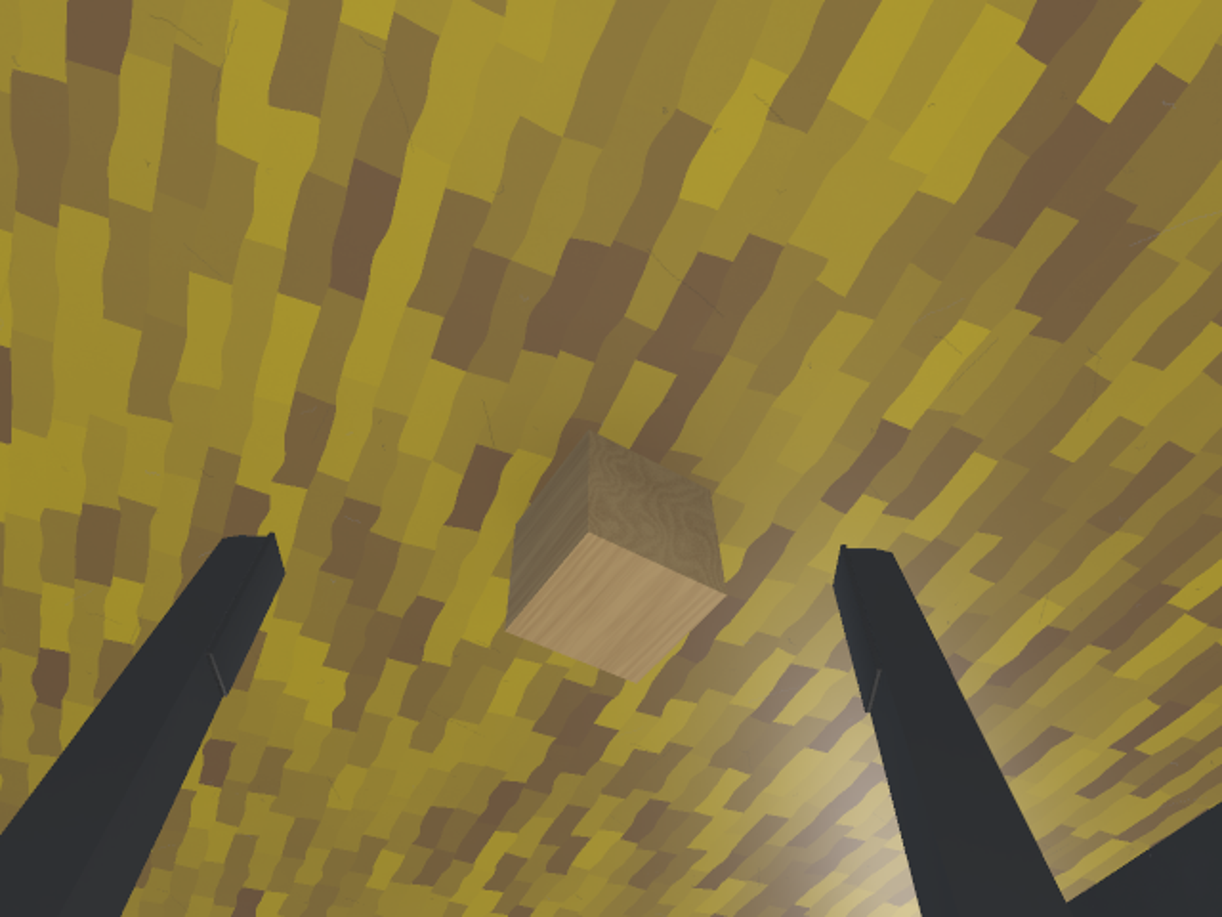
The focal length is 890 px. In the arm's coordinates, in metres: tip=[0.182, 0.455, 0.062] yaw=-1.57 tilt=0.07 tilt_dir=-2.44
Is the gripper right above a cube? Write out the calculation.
Cube: at (613, 560)
Spot straight below the gripper: (567, 311)
Error right in the picture ≈ 0.009 m
Error up in the picture ≈ -0.039 m
Picture right, in the arm's axes = (cos(yaw), sin(yaw)) = (cos(-1.57), sin(-1.57)) = (0.001, -1.000)
Picture up, in the arm's axes = (-sin(yaw), cos(yaw)) = (1.000, 0.001)
Move = error right * picture right + error up * picture up = 0.009 * (0.001, -1.000) + (-0.039) * (1.000, 0.001) = (-0.039, -0.009) m
Target = tip + move = (0.182, 0.455) + (-0.039, -0.009) = (0.143, 0.446) m
Length of the move = sqrt((-0.039)^2 + (-0.009)^2) = 0.040 m
Lined up (within 0.02 m)? 0.040 >= 0.02, so no
